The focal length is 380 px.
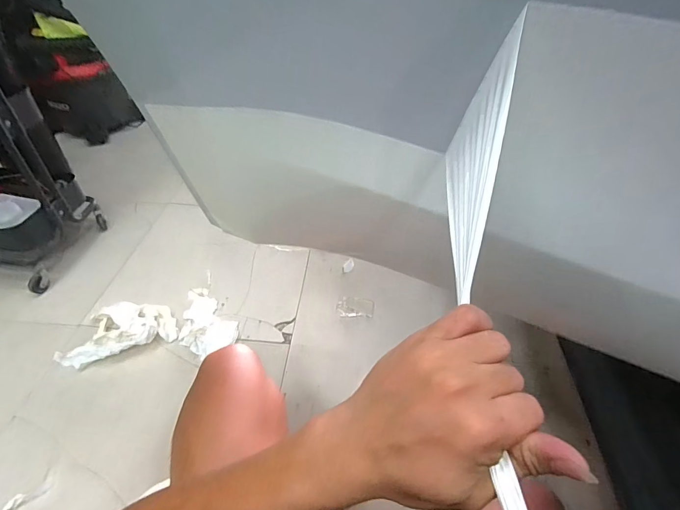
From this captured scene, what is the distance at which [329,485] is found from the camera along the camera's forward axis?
0.221 m

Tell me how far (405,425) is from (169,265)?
1219mm

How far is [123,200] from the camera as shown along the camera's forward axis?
1.549 metres

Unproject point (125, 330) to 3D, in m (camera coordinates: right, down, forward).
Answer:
(-0.564, 0.200, 0.997)

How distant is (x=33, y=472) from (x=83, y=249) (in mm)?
736

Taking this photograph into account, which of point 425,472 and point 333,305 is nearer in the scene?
point 425,472

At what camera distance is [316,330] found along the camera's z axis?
3.552ft

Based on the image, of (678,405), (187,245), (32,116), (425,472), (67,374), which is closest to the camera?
(425,472)

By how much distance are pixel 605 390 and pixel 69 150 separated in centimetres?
219.2

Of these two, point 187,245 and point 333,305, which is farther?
point 187,245

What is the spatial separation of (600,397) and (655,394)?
0.247ft

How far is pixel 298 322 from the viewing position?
1104 millimetres

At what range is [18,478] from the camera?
0.786 meters

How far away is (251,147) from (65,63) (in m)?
1.745

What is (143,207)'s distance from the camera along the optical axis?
150.7 cm

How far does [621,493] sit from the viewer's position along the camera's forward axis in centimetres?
45.1

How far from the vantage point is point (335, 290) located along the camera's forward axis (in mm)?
1204

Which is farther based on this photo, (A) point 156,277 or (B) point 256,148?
(A) point 156,277

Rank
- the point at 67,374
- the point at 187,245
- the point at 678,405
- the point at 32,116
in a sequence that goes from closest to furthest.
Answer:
the point at 678,405 < the point at 67,374 < the point at 32,116 < the point at 187,245

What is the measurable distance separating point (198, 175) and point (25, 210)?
0.941 meters

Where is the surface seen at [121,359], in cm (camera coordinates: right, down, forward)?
(-57.2, 27.4, 99.1)

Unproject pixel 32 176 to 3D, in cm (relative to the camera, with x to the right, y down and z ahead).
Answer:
(-85.8, -21.9, 105.4)

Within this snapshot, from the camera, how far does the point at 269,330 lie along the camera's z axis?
3.533 ft
